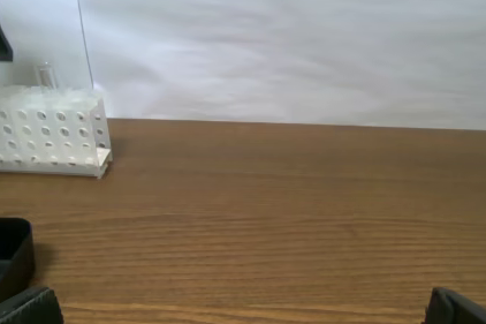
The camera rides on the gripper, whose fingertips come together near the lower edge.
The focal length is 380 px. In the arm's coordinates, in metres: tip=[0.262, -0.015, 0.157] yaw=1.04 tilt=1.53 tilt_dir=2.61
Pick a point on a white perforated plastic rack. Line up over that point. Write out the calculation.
White perforated plastic rack: pixel (16, 128)
Where the gripper would land: below the picture
Gap right in the picture ≈ -0.259 m
Gap up in the picture ≈ 0.333 m
Picture right, in the arm's axes = (cos(yaw), sin(yaw)) = (cos(1.04), sin(1.04)) = (0.506, 0.862)
Picture up, in the arm's axes = (-sin(yaw), cos(yaw)) = (-0.862, 0.506)
Move = gap right · picture right + gap up · picture up = -0.259 · (0.506, 0.862) + 0.333 · (-0.862, 0.506) = (-0.418, -0.055) m
Goal = tip + move = (0.262, -0.015) + (-0.418, -0.055) = (-0.156, -0.070) m
Length of the move = √((-0.418)² + (-0.055)²) = 0.422 m
Lined up already (within 0.02 m)? 0.422 ≥ 0.02, so no
